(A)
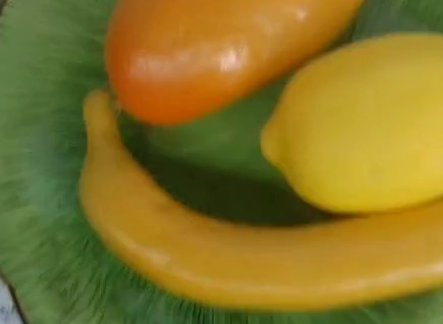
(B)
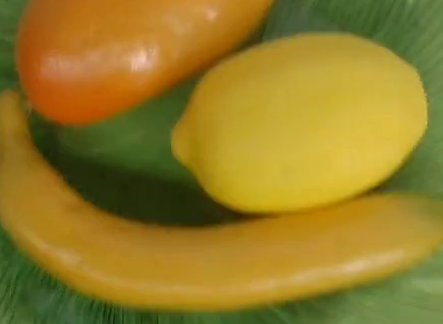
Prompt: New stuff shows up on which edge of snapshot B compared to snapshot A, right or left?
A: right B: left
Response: A

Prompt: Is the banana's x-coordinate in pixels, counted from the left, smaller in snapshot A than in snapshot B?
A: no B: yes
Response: A

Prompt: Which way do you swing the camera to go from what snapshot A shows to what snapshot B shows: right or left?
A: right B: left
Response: A

